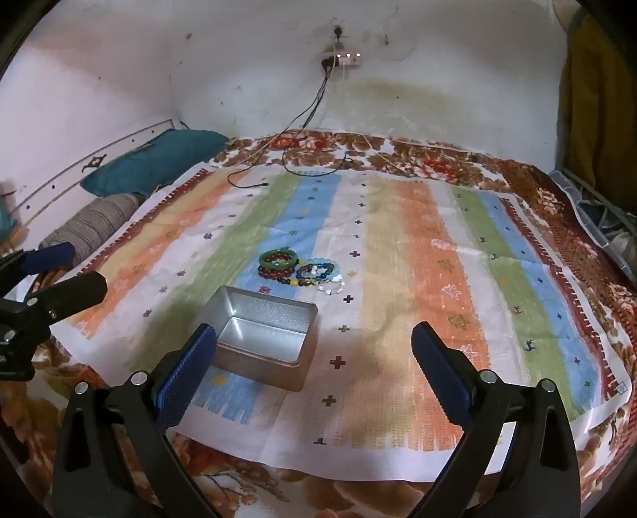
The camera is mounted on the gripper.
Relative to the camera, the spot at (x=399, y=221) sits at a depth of 569 mm.
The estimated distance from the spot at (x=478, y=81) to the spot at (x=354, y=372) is 1213 mm.
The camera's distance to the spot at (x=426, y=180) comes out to 786 mm.
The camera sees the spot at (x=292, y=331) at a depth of 336 mm.
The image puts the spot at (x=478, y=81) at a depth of 686 mm.
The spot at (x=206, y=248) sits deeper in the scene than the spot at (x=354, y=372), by 209 mm.
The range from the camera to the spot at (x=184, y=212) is 637 mm.
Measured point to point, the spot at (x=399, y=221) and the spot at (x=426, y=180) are 349 mm apart.
